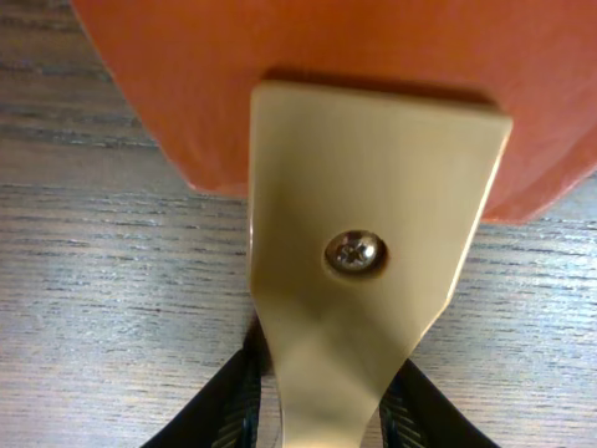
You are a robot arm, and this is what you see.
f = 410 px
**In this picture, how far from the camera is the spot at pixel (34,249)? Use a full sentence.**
The spot at pixel (34,249) has a depth from the camera of 0.085 m.

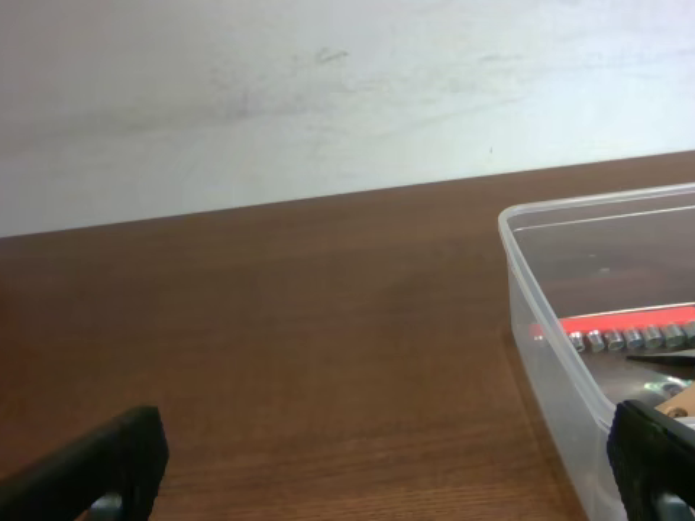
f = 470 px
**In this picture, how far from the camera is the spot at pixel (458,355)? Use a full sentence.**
The spot at pixel (458,355) has a depth from the camera of 0.339 m.

